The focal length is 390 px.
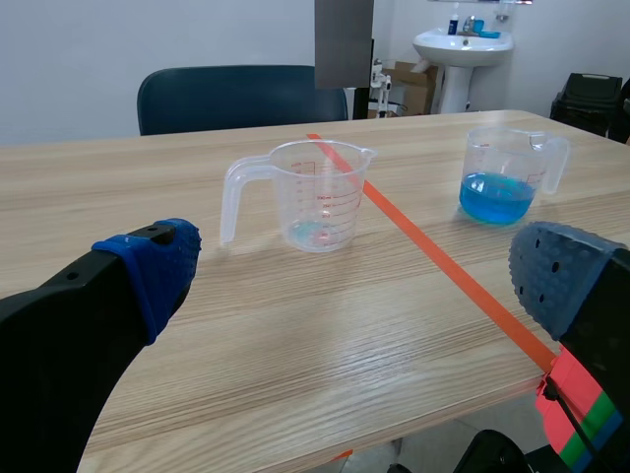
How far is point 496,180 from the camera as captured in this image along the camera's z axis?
40.9 cm

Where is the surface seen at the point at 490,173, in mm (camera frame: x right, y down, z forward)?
(183, -74, 410)

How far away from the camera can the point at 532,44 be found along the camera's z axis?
7.752ft

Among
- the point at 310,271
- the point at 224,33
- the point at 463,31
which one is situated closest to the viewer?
the point at 310,271

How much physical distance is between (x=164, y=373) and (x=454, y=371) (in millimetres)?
192

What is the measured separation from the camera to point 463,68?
247.2 cm

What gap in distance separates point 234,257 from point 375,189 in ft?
0.719

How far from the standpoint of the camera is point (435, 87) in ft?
8.804

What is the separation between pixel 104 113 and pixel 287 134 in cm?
63.6

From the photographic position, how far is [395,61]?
2.638 metres

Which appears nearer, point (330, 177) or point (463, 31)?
point (330, 177)

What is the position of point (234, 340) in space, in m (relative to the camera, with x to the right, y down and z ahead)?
(-0.060, 0.070, 0.278)

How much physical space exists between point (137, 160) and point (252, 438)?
47.3cm

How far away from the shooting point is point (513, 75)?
2.483 m

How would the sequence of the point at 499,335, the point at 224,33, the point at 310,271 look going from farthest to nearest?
the point at 224,33
the point at 310,271
the point at 499,335

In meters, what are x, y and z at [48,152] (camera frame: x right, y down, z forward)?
(-0.405, -0.137, 0.575)

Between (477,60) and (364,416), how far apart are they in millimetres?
2644

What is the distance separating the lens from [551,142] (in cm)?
41.4

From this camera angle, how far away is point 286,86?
82.0 cm

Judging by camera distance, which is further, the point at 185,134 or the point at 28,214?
the point at 185,134

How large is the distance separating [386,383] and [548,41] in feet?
9.199

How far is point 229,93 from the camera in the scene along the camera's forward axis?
79.4 centimetres

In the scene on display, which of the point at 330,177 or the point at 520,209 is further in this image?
the point at 520,209
